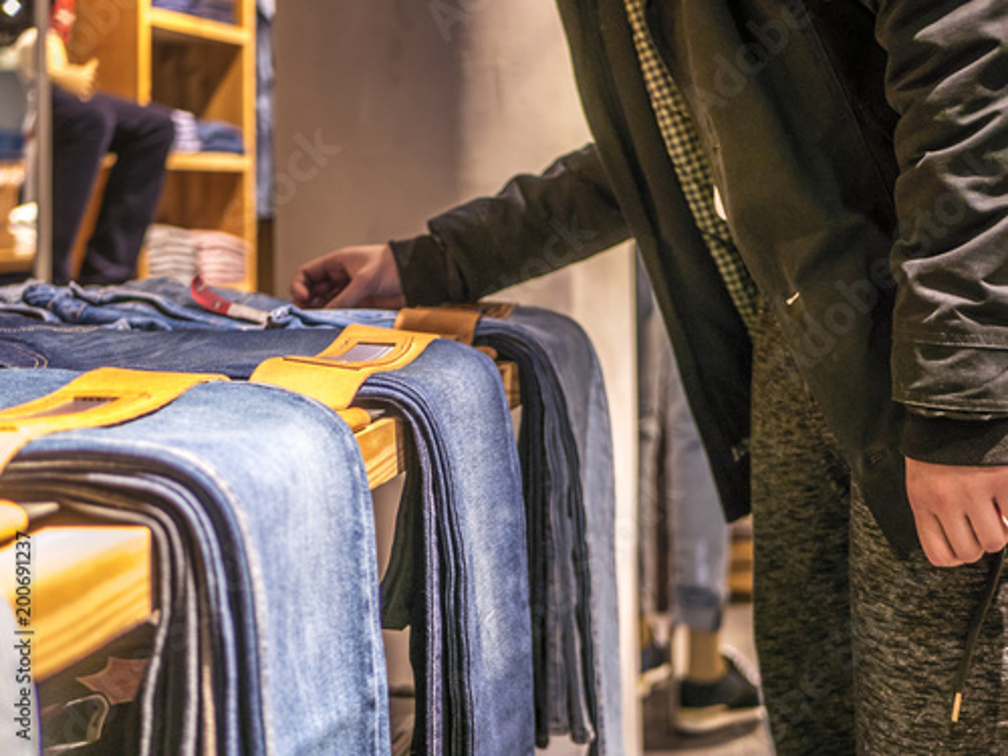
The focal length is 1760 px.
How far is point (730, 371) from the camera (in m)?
2.363
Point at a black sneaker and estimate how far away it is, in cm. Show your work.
Position in the image: (718, 702)
Opposite edges: (672, 722), (757, 684)
Size in pixels = √((757 - 672)² + (722 - 684)²) = 93 px
Real size ≈ 19.6 cm
Distance from the camera = focal length · real size / size in pixels = 1760 · 19.6 / 93 = 370.9 cm
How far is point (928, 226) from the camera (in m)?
1.935
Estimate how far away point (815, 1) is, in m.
2.079
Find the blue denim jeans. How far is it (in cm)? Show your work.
Position in the image: (674, 488)
Opposite edges: (642, 267), (698, 630)
Size in pixels = √((698 - 642)² + (630 - 267)²) = 367 px
Real size ≈ 77.4 cm
Distance from the camera = focal length · real size / size in pixels = 1760 · 77.4 / 367 = 371.2 cm
